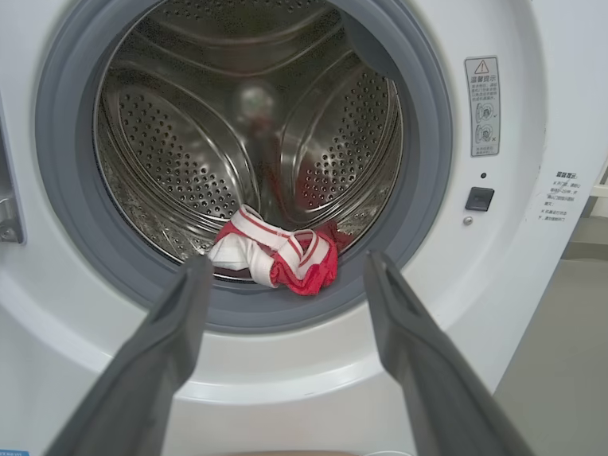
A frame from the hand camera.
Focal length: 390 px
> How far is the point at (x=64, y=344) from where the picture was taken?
Looks like 0.363 meters.
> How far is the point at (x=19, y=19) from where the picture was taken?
Looks like 0.254 meters.
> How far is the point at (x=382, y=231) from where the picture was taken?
Looks like 0.391 meters.
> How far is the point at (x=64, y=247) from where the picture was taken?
Looks like 0.334 meters.
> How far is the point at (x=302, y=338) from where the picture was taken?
Looks like 0.408 meters.
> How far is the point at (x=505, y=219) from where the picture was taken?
Looks like 0.361 meters.
